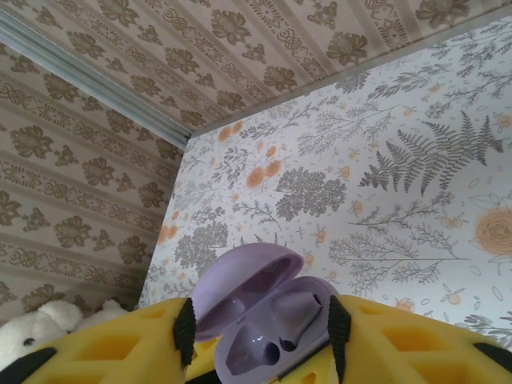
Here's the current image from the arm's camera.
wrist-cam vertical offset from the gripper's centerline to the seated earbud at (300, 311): down 0.7 centimetres
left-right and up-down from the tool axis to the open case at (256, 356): left 0.2 centimetres / down 2.2 centimetres
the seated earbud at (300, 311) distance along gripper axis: 0.6 centimetres
